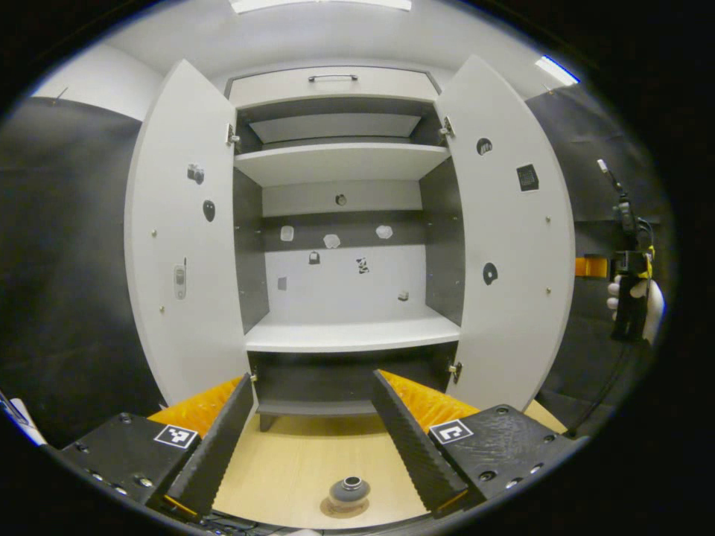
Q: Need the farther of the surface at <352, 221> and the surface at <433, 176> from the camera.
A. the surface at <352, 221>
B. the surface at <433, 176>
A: A.
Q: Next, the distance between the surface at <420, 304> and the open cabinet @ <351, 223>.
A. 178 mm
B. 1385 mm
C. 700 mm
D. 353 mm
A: D.
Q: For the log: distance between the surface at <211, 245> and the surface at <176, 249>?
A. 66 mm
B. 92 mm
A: B.
